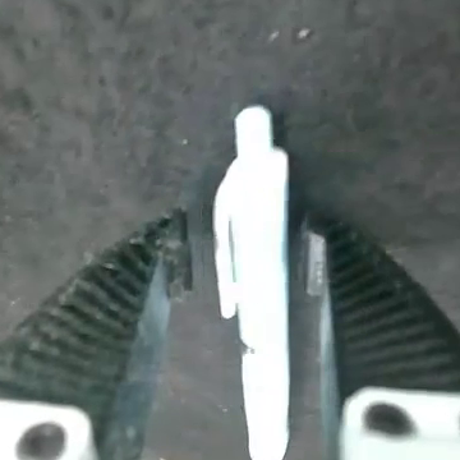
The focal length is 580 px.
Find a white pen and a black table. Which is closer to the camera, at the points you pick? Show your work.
White pen: at (257, 275), depth ~ 12.4 cm
Black table: at (26, 7), depth ~ 10.0 cm
Depths: 10.0 < 12.4
Answer: black table
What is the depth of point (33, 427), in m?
0.075
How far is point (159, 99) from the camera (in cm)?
10.5
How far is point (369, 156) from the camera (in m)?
0.105
